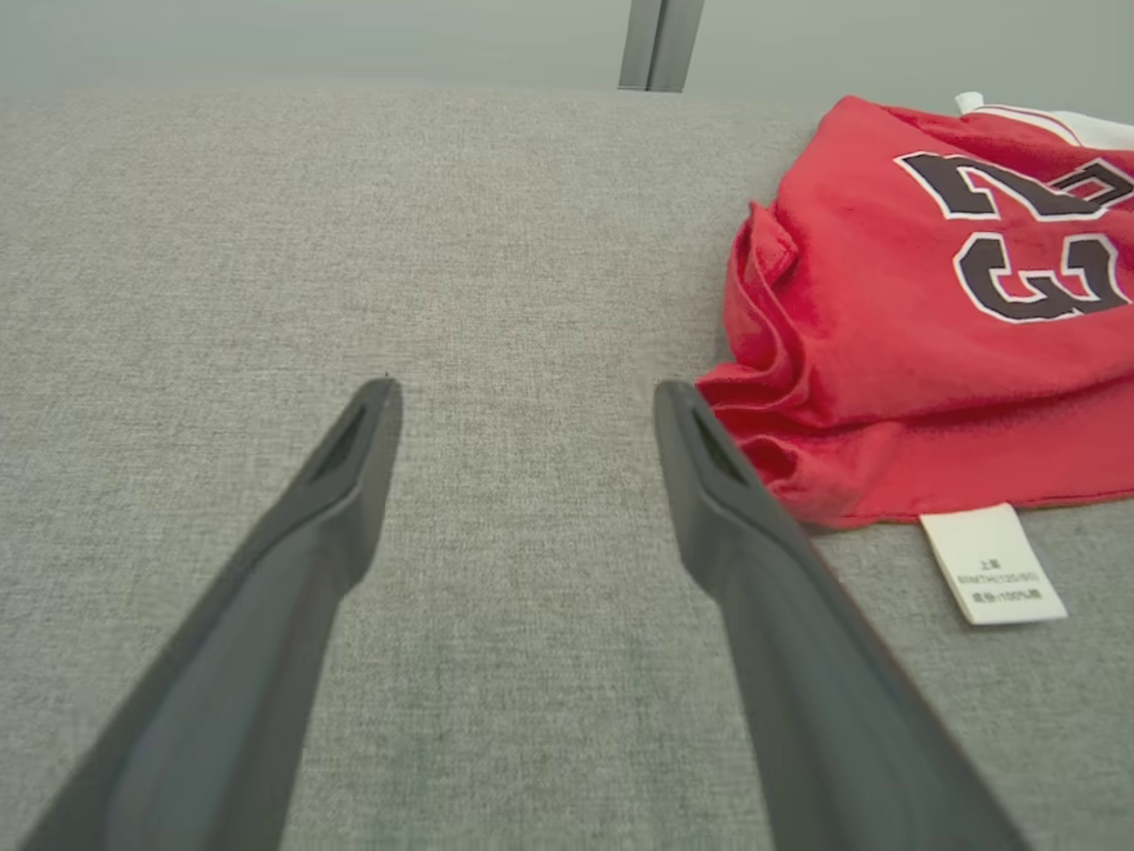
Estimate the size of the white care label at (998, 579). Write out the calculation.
Real span ≈ 3.0 cm
Opposite edges: (964, 511), (1019, 621)
Span in the image = sqrt((1019 - 964)^2 + (621 - 511)^2) = 123 px
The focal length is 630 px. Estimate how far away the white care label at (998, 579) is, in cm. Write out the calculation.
Distance from the camera = focal length * real span / span in the image = 630 * 3.0 / 123 = 15.4 cm
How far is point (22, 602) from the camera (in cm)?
14.5
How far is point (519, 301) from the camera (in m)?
0.23
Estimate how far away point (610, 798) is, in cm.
13.0
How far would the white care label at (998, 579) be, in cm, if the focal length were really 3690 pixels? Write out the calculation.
Distance from the camera = focal length * real span / span in the image = 3690 * 3.0 / 123 = 90.0 cm
